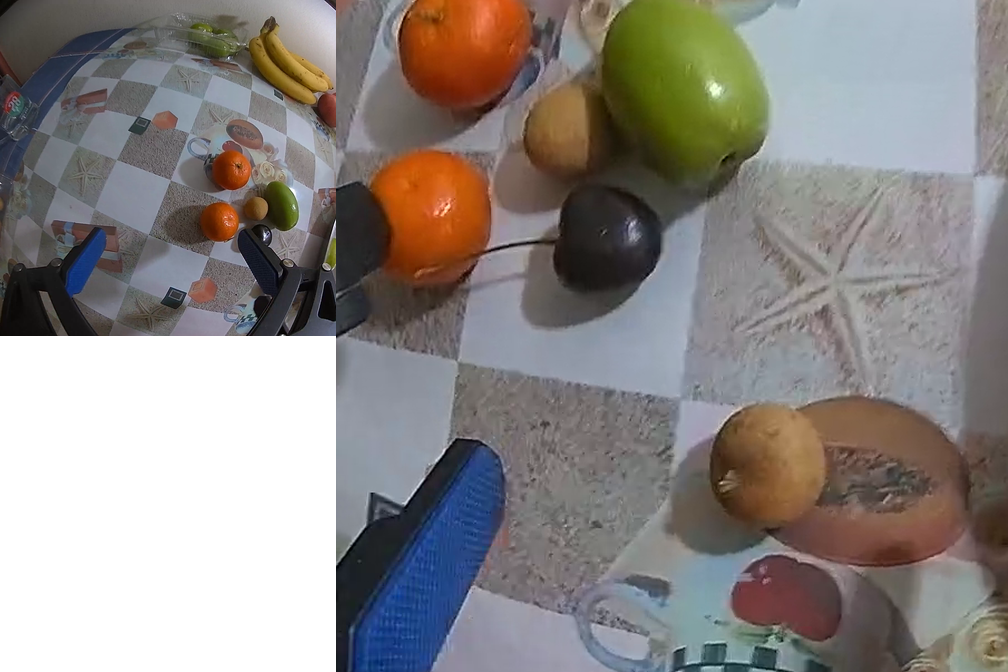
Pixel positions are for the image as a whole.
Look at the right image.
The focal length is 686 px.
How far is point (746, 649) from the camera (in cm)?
14.4
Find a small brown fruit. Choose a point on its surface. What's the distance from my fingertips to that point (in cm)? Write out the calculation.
Where the fingertips would meet: at (760, 449), depth: about 12.9 cm
Small brown fruit: at (767, 461), depth: about 13.2 cm
Forward = object depth - fingertip depth = 13.2 - 12.9 = 0.3 cm
Right of the fingertips: about 0.1 cm
Down from the fingertips: about 0.3 cm
Total distance = sqrt(forward^2 + right^2 + down^2) = sqrt(0.3^2 + 0.1^2 + 0.3^2) = 0.4 cm
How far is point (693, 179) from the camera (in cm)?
15.1
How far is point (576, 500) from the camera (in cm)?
16.0
